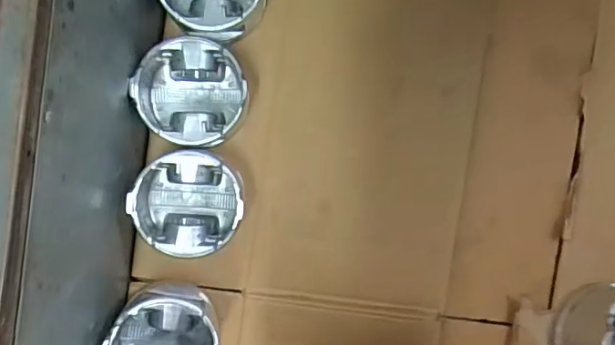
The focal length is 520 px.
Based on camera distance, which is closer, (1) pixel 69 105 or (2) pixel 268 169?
(1) pixel 69 105

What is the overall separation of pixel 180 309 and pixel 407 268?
0.257 meters

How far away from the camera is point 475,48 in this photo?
600 mm

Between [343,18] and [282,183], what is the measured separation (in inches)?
7.93

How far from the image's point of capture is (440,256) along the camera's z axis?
0.595 meters

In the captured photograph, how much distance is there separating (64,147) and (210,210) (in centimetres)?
21.3

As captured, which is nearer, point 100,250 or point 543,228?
point 100,250

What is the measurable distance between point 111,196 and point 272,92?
20.5 centimetres

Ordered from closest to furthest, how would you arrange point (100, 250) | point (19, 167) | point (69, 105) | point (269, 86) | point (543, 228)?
point (19, 167) → point (69, 105) → point (100, 250) → point (269, 86) → point (543, 228)

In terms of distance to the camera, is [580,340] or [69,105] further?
[580,340]

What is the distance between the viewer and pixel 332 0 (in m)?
0.584

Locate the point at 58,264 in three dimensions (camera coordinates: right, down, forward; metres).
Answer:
(-0.169, 0.063, 0.352)

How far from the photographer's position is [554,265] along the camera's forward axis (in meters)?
0.611

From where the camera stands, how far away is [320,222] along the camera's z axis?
58.9 cm

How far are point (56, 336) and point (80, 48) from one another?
0.653ft

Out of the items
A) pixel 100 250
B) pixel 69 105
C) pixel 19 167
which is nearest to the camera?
pixel 19 167

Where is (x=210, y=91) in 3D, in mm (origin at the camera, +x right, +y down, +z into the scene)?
(-98, -83, 527)

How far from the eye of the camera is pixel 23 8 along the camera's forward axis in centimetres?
27.5

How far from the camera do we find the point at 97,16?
1.187ft

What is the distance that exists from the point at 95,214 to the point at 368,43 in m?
0.353

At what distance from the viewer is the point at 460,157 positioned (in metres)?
0.599

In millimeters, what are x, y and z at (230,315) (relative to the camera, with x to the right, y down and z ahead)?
(-86, 159, 576)

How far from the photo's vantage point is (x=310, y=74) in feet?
1.905
